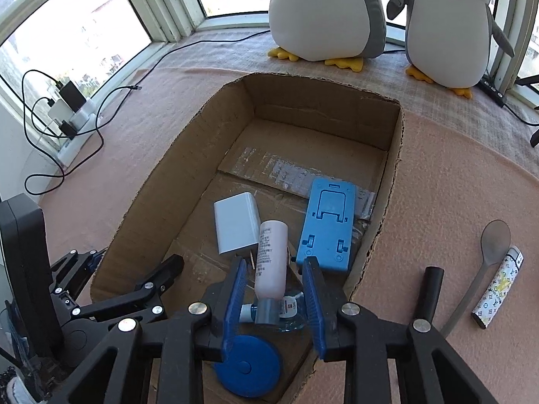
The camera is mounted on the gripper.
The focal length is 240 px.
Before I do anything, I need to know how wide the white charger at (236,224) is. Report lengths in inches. 1.4 in, roughly.
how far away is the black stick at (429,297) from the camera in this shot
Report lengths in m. The camera is 0.137 m from the black stick at (429,297).
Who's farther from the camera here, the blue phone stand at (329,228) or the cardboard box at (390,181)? The blue phone stand.
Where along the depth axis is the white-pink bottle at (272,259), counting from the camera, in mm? Roughly 148 mm.
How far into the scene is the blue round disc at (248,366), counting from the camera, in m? 0.135 m, roughly.
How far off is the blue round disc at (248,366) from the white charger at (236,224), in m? Looks like 0.108 m.
